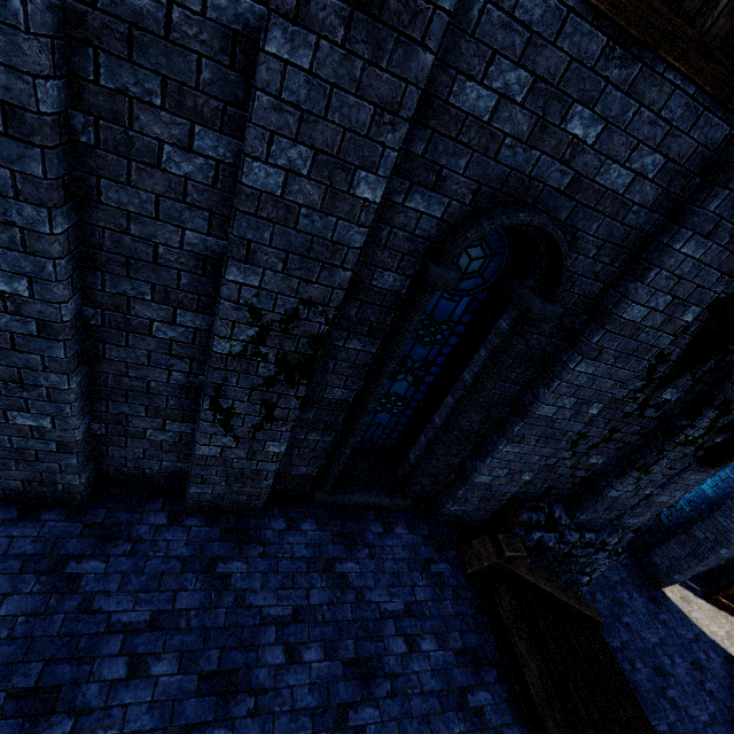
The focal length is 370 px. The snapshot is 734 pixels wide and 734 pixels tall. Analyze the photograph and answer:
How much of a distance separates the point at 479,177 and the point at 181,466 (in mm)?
4640

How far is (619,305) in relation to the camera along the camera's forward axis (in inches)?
151

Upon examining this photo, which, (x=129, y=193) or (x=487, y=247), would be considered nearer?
(x=129, y=193)

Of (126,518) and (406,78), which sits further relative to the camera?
(126,518)

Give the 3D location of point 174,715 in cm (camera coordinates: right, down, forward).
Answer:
(-176, 319, 336)

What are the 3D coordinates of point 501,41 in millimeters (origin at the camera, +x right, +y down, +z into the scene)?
(917, -2211, 2496)

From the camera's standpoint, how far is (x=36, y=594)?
143 inches

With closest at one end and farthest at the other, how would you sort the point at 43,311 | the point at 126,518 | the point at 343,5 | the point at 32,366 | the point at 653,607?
1. the point at 343,5
2. the point at 43,311
3. the point at 32,366
4. the point at 126,518
5. the point at 653,607

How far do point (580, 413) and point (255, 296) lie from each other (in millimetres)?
4319

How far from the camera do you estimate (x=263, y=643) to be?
4008 millimetres

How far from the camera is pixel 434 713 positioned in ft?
13.4

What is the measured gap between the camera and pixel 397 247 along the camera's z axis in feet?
10.8

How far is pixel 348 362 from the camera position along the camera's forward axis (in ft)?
13.3

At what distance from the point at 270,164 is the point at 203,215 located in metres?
0.76

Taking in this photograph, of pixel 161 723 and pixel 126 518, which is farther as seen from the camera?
pixel 126 518

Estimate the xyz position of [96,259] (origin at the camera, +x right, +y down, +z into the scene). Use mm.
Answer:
(-2181, -866, 2963)

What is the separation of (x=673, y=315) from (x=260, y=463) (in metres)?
4.95

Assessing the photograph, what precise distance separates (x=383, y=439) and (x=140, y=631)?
3575 millimetres

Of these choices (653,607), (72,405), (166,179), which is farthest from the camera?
(653,607)

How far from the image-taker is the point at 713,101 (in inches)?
116

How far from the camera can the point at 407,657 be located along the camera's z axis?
14.5ft

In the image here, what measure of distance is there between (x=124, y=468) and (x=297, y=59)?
466 cm

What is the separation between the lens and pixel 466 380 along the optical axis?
452 centimetres
